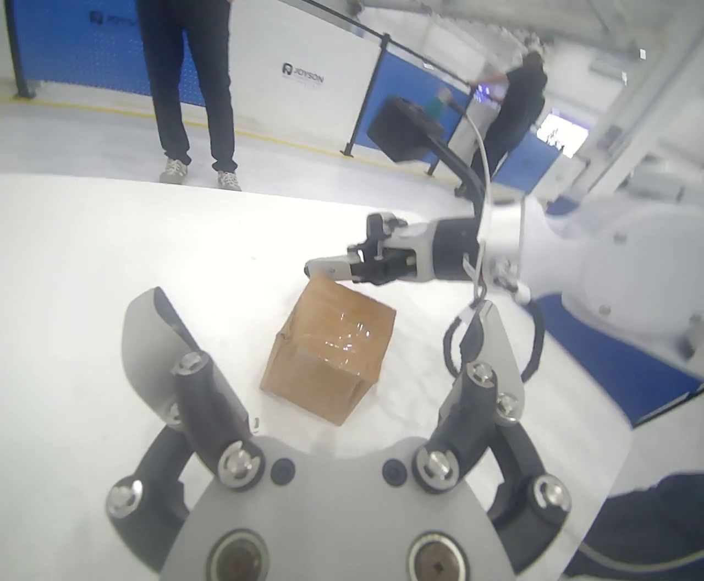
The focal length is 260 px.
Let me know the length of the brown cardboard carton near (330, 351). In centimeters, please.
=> 10.7 cm
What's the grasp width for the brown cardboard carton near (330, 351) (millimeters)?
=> 74 mm
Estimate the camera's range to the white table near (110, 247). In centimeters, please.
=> 27.5 cm
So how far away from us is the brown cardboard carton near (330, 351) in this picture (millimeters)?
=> 179 mm
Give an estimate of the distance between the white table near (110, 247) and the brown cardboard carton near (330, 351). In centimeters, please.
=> 27.6 cm
